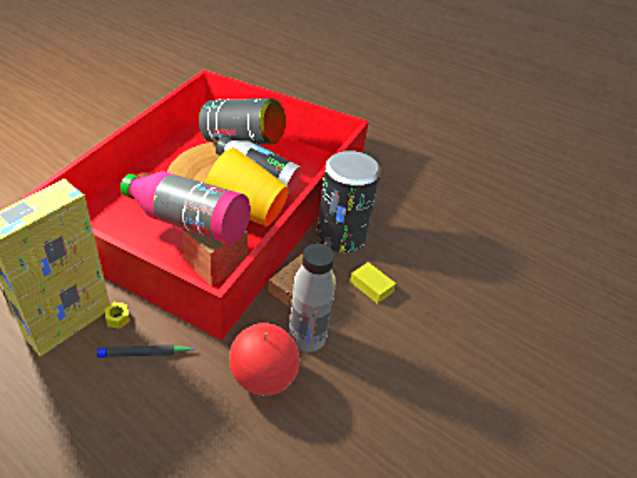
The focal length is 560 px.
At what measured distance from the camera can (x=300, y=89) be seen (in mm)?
1050

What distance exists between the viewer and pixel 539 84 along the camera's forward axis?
1132 millimetres

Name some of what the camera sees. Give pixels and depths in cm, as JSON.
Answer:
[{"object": "bottle", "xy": [313, 298], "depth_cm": 57.2}, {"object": "cup", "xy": [249, 183], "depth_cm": 70.5}, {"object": "block", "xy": [373, 283], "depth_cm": 69.8}, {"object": "can", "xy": [243, 121], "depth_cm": 78.9}]

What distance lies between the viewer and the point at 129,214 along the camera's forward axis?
0.757 meters

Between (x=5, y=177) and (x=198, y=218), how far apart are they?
15.04 inches

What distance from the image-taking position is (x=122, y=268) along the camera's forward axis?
64.0 cm

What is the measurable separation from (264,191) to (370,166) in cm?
13.3

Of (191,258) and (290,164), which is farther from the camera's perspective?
(290,164)

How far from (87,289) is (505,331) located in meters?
0.477

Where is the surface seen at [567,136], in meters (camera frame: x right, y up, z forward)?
(0.410, 0.174, 1.005)

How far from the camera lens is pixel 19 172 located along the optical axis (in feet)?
2.631

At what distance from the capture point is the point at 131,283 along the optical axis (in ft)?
2.140

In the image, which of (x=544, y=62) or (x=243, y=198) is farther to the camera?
(x=544, y=62)

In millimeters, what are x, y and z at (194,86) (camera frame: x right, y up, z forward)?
(-207, 255, 906)

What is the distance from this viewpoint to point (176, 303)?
2.068ft

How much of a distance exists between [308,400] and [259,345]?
86mm

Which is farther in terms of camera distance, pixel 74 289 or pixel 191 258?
pixel 191 258

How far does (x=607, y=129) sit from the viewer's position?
1.031 meters
